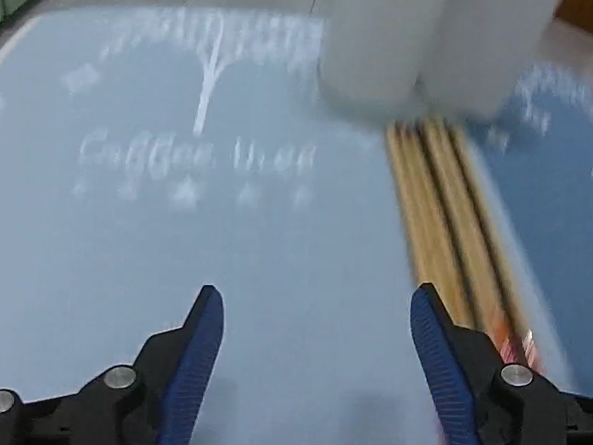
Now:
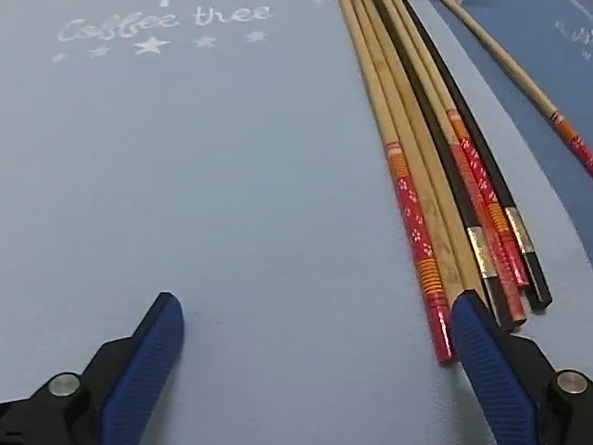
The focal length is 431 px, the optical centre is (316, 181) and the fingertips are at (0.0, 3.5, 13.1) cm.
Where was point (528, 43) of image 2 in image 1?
[566, 203]
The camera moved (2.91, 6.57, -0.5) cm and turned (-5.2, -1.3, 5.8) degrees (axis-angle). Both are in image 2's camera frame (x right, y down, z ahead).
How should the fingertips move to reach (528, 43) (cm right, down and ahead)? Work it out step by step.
In image 1: (566, 203)
Lens distortion: too large to triangulate
Depth by eye ≈ 25.1 cm
Right of the camera ≈ 14.1 cm
Down from the camera ≈ -9.2 cm
Offset = (right, down, depth) − fingertips = (14.1, -9.2, 25.1) − (0.0, 3.5, 13.1) = (14.1, -12.7, 12.0) cm
Between the fingers? no
